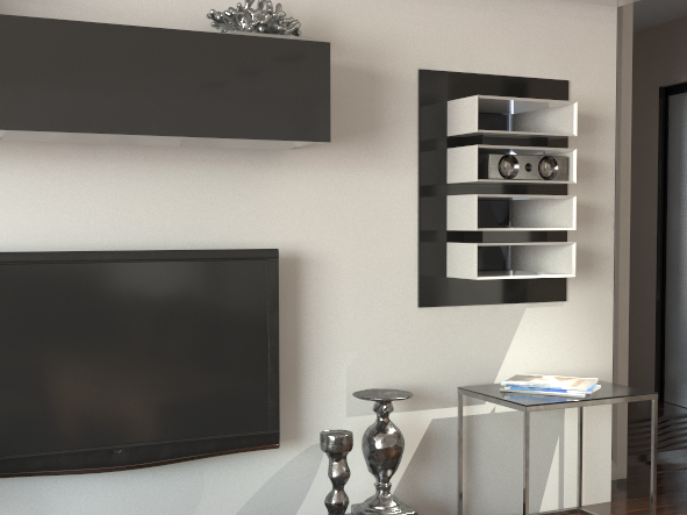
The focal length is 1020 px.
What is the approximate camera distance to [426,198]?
3907 millimetres

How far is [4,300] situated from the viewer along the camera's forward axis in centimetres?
314

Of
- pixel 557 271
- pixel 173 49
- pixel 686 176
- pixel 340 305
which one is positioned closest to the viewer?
pixel 173 49

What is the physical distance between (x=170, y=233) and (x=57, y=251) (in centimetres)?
43

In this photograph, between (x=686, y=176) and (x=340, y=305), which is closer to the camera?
(x=340, y=305)

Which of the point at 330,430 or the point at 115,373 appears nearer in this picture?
the point at 115,373

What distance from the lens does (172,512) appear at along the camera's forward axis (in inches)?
139

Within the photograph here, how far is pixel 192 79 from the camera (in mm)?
3116

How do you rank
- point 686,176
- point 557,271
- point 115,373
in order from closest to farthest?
point 115,373 → point 557,271 → point 686,176

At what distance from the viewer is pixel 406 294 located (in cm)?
389

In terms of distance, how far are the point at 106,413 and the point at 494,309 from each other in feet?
5.26

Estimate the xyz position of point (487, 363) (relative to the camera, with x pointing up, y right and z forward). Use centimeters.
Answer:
(-42, 57, 406)

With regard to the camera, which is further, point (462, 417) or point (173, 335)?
point (462, 417)

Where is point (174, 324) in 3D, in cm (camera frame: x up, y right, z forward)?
(-22, -55, 337)

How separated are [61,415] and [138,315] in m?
0.40

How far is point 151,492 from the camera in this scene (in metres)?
3.49

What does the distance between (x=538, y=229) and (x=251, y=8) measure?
4.42ft

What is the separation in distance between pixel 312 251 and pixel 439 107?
2.50 feet

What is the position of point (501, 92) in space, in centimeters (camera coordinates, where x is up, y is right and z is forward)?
(65, 62, 404)

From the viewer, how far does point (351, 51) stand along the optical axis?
377 cm

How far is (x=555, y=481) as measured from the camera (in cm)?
423

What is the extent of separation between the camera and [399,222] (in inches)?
152

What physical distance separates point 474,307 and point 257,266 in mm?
991
